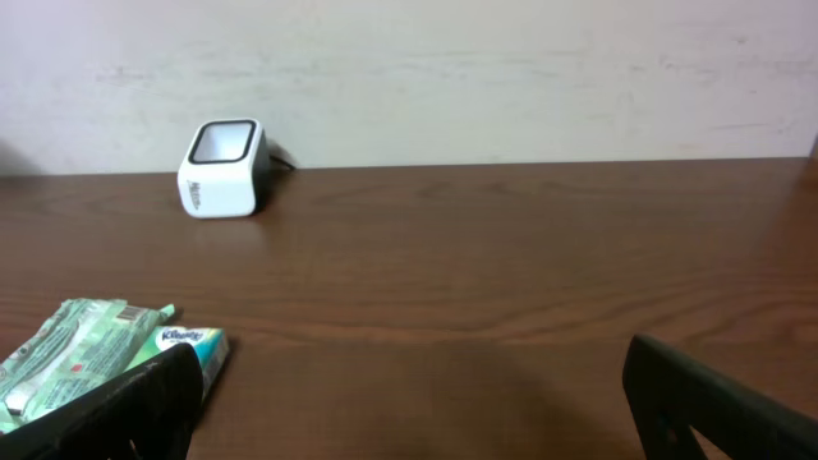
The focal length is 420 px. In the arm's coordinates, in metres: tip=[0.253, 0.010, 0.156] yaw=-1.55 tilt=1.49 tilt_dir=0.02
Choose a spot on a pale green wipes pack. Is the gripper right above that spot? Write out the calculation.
Pale green wipes pack: pixel (86, 343)
Where the gripper would land: below the image
Error right in the image ≈ -0.230 m
Error up in the image ≈ 0.143 m
Image right, in the arm's axes = (cos(yaw), sin(yaw)) = (cos(-1.55), sin(-1.55)) = (0.021, -1.000)
Image up, in the arm's axes = (-sin(yaw), cos(yaw)) = (1.000, 0.021)
Move = error right × image right + error up × image up = -0.230 × (0.021, -1.000) + 0.143 × (1.000, 0.021) = (0.138, 0.233) m
Goal = tip + move = (0.253, 0.010) + (0.138, 0.233) = (0.391, 0.243) m
Length of the move = √(0.138² + 0.233²) = 0.271 m
Lined up (within 0.02 m)? 0.271 ≥ 0.02, so no
